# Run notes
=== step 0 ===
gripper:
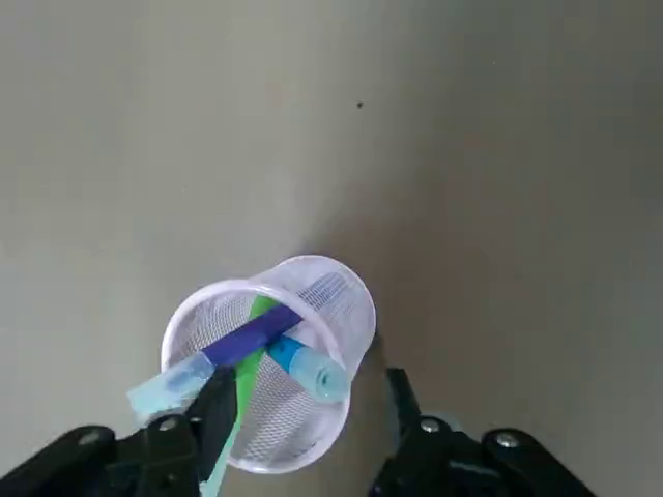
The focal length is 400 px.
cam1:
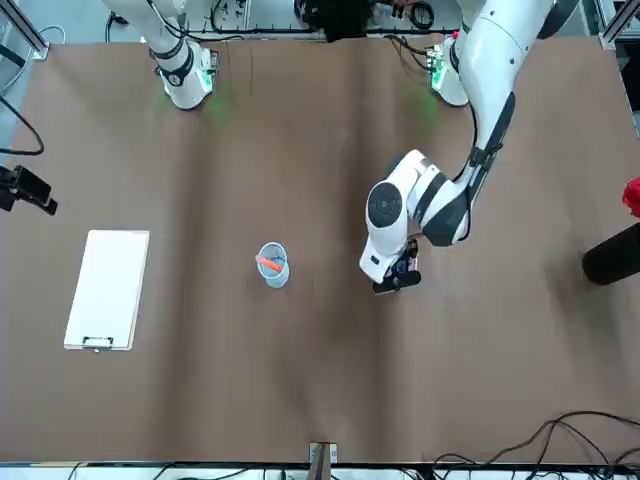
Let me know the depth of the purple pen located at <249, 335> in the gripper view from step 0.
20.5 cm.
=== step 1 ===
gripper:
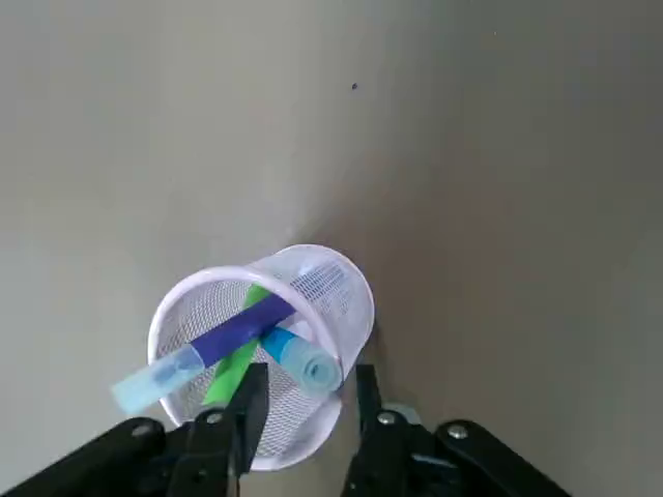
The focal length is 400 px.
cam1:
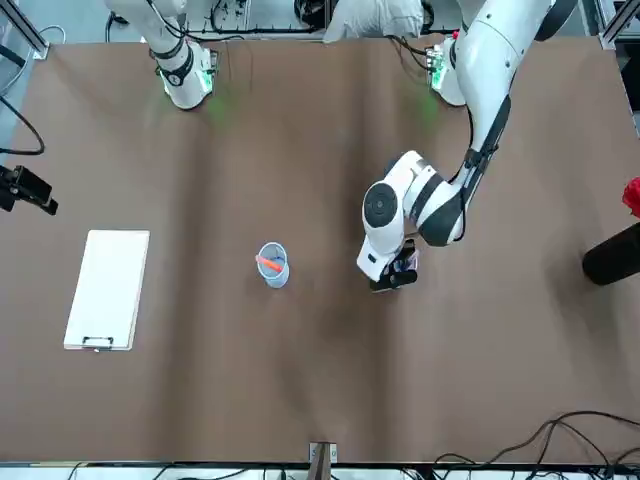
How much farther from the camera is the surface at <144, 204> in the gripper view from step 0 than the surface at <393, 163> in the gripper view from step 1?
5.8 cm.
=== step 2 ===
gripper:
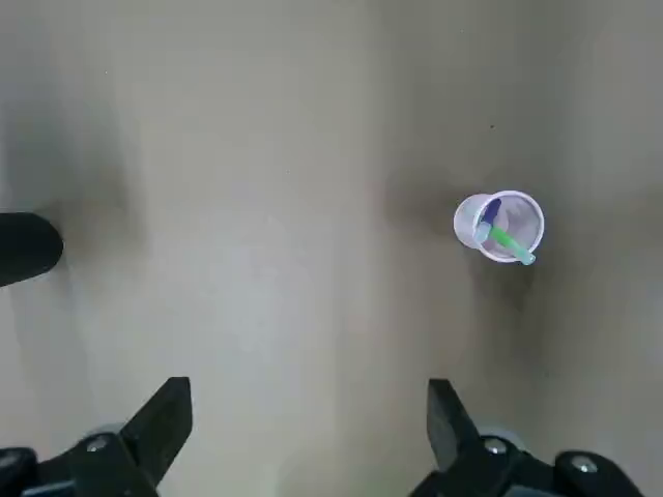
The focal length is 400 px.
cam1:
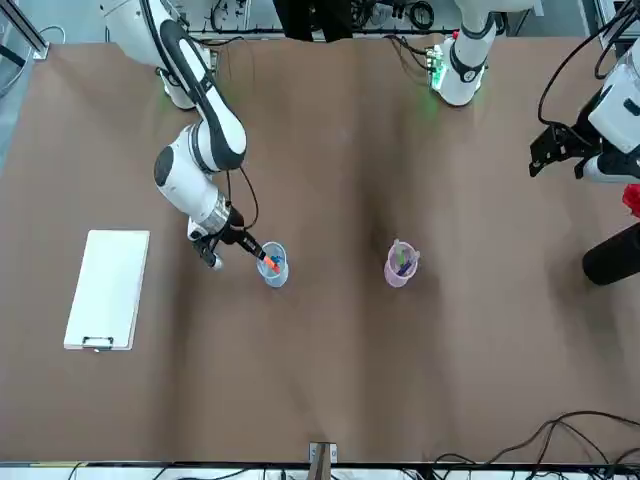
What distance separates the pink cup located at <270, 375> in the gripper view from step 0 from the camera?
21.7 cm.
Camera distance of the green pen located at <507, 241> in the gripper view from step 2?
50.6 cm.
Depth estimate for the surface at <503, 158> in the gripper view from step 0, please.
22.4 cm.
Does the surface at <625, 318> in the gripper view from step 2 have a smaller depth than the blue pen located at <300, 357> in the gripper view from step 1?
No.
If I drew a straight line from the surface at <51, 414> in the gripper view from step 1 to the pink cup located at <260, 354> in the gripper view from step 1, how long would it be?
26.3 cm.
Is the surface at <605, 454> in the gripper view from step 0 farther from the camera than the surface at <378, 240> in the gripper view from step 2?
No.
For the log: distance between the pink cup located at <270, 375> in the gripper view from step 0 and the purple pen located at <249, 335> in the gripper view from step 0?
2.8 cm.
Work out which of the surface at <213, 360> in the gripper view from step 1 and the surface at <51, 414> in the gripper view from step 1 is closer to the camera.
The surface at <213, 360> in the gripper view from step 1.
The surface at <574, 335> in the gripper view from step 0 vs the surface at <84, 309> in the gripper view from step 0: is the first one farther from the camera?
No.
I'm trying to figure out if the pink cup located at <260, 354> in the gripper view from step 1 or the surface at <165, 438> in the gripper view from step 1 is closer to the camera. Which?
The surface at <165, 438> in the gripper view from step 1.
